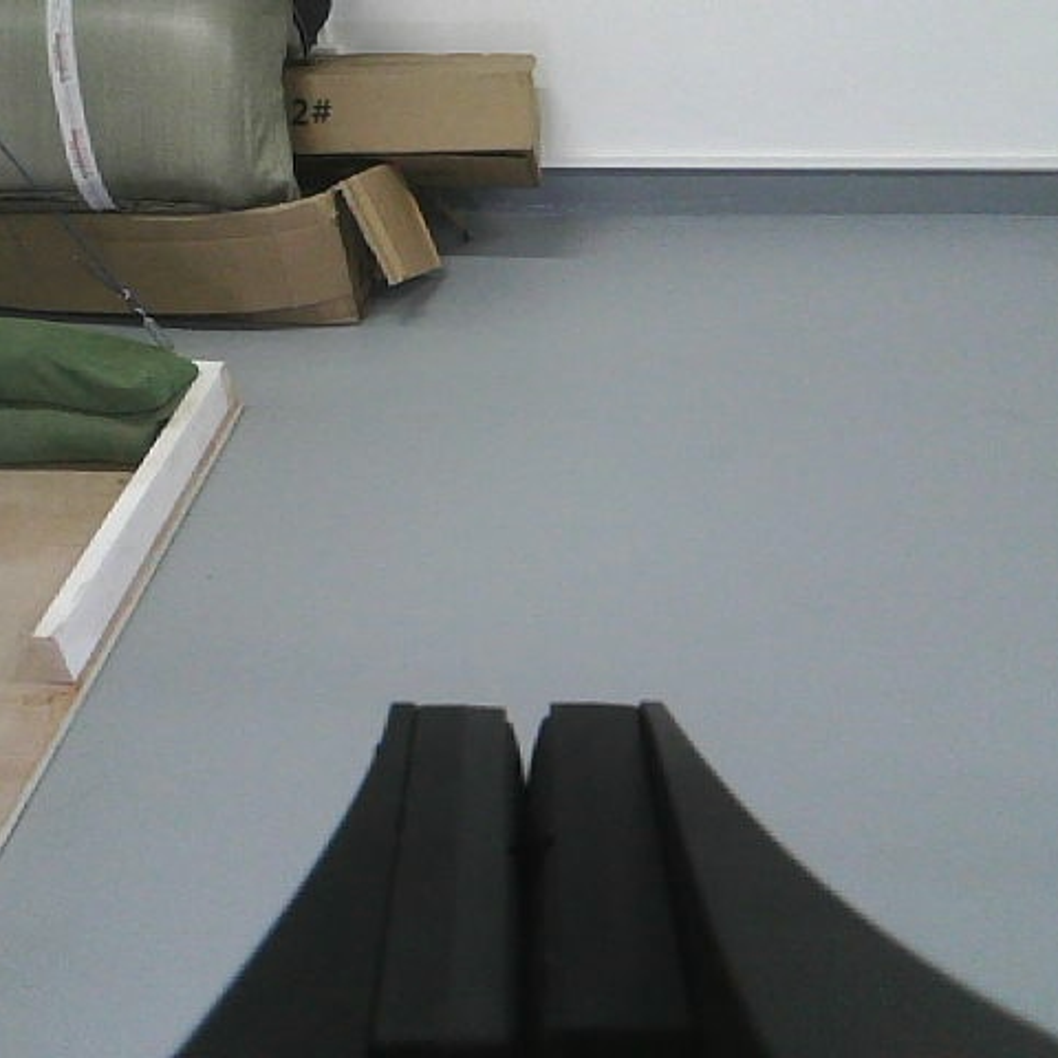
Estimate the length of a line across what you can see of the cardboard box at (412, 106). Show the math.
Physical size ≈ 25.6 cm
Edge pixels: (412, 56), (412, 181)
Size in the image = 181 − 56 = 125 px
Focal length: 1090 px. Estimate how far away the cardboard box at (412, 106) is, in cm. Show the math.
Depth = focal length × physical size ÷ size in the image = 1090 × 25.6 ÷ 125 = 223.2 cm
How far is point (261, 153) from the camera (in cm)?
195.3
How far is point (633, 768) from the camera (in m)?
0.128
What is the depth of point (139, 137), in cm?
190.2
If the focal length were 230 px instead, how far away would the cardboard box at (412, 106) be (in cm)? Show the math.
Depth = focal length × physical size ÷ size in the image = 230 × 25.6 ÷ 125 = 47.1 cm
